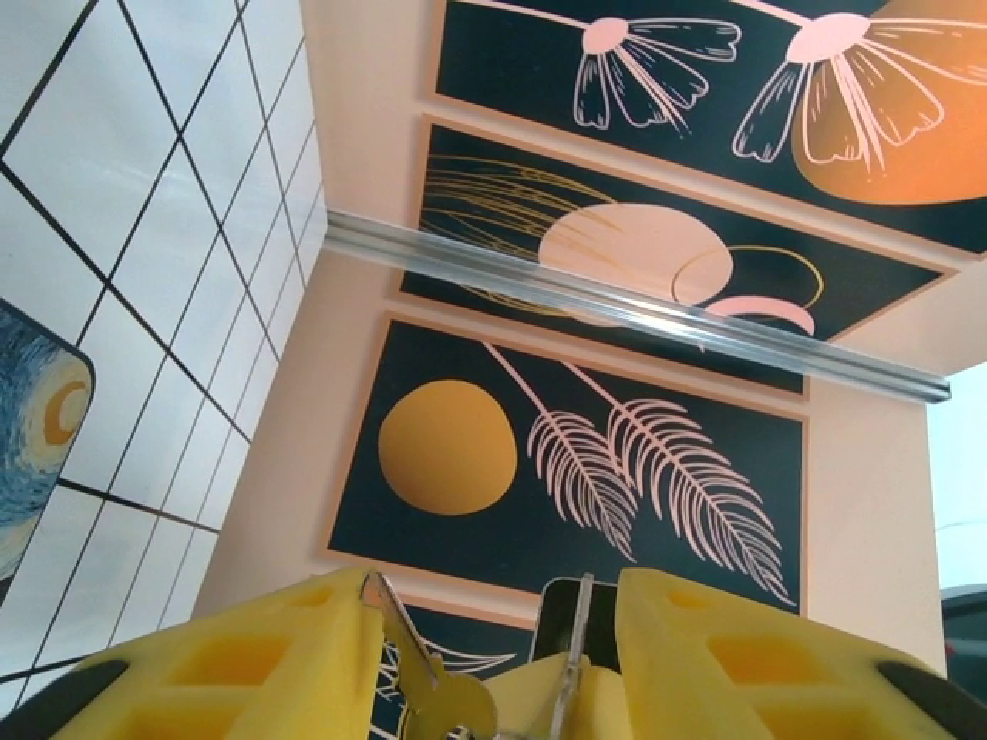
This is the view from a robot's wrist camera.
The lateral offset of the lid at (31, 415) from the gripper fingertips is 0.124m left.
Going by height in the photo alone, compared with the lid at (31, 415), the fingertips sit lower.
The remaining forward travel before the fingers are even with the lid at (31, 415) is 0.070m.
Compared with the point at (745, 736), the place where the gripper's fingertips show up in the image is higher.
